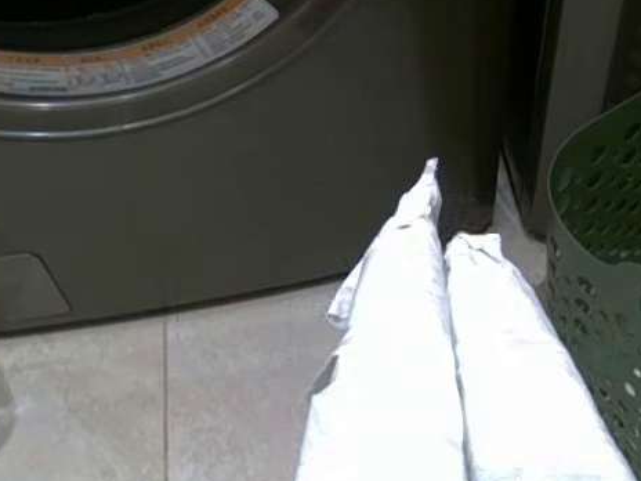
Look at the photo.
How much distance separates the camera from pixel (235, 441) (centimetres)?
approx. 88.1 centimetres

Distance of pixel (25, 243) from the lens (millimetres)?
approx. 845 millimetres

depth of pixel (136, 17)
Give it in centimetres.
approx. 71.9 centimetres

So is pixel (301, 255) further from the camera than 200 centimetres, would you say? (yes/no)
no

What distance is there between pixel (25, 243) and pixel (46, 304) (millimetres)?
approx. 101 millimetres

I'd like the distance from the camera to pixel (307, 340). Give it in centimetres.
approx. 94.3 centimetres

